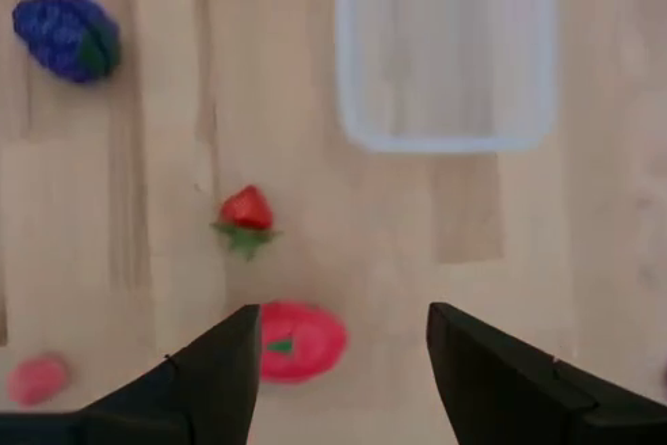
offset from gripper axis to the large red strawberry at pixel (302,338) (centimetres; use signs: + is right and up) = -1.0, -7.7
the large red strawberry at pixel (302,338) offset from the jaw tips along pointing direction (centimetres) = 11.4
